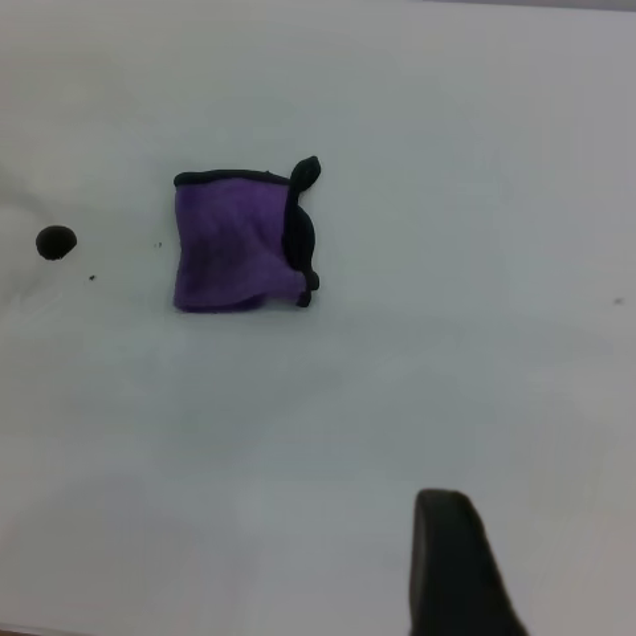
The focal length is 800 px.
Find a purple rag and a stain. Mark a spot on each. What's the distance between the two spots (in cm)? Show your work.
Purple rag: pixel (245, 231), depth ≈ 57.6 cm
Stain: pixel (57, 239), depth ≈ 60.4 cm
Offset in the image plane ≈ 14.1 cm
Depth offset = 60.4 - 57.6 = 2.8 cm
Total distance = √(offset in the image plane² + depth offset²) = √(14.1² + 2.8²) = 14.4 cm
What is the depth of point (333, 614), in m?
0.453
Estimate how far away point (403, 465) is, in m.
0.495
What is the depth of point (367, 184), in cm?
61.3
